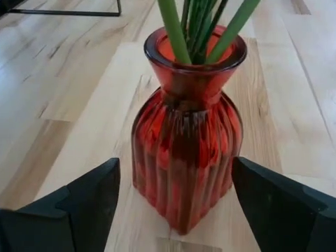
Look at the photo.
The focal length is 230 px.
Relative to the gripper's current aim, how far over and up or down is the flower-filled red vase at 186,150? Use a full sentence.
For the TCP to aim directly at the flower-filled red vase at 186,150, the required in-plane correction is 0.4 centimeters right and 0.7 centimeters up.
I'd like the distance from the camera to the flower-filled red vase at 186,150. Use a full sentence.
The flower-filled red vase at 186,150 lies at roughly 11.2 centimeters from the camera.
